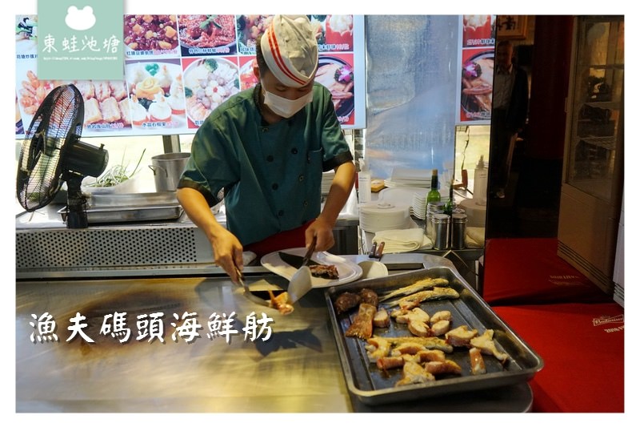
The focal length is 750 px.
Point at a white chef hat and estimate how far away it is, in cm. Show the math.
Pixel: (290, 50)
Edges: (284, 15), (298, 86)
Size in pixels = √((298 - 284)² + (86 - 15)²) = 72 px
True size ≈ 19.3 cm
Distance from the camera = focal length × true size / size in pixels = 750 × 19.3 / 72 = 201.0 cm
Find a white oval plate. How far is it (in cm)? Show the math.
Pixel: (318, 257)
Edges: (260, 260), (362, 272)
Size in pixels = √((362 - 260)² + (272 - 260)²) = 103 px
True size ≈ 29.0 cm
Distance from the camera = focal length × true size / size in pixels = 750 × 29.0 / 103 = 211.2 cm
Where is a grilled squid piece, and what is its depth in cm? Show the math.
Pixel: (415, 288)
Edges: (380, 297), (448, 280)
Size in pixels = √((448 - 380)² + (297 - 280)²) = 70 px
True size ≈ 19.1 cm
Distance from the camera = focal length × true size / size in pixels = 750 × 19.1 / 70 = 204.6 cm
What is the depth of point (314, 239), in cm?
210.1
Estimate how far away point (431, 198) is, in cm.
296.1
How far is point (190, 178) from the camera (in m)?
2.183
